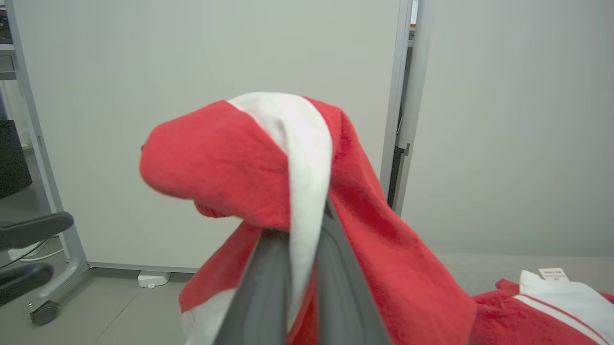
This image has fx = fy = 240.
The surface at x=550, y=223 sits 66.9 cm from the camera.
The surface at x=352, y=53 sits 54.6 cm from the camera.
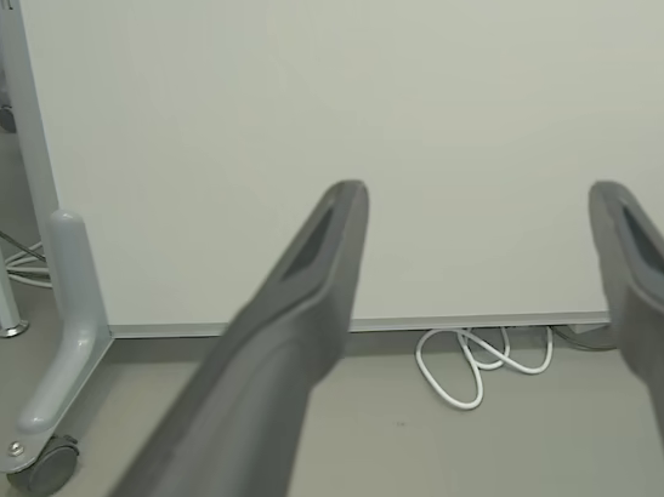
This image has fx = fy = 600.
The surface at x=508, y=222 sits 73.8 cm from the camera.
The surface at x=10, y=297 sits 98.6 cm from the camera.
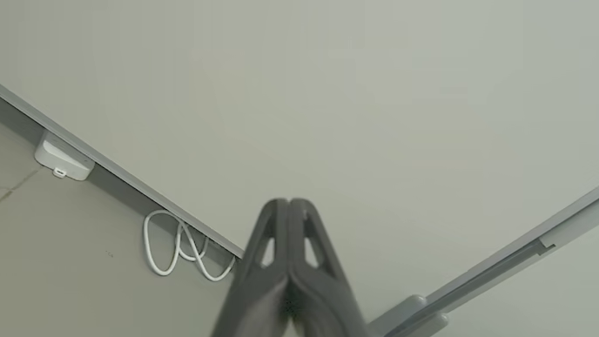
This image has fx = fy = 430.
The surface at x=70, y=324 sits 57.7 cm from the camera.
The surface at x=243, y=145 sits 71.7 cm from the camera.
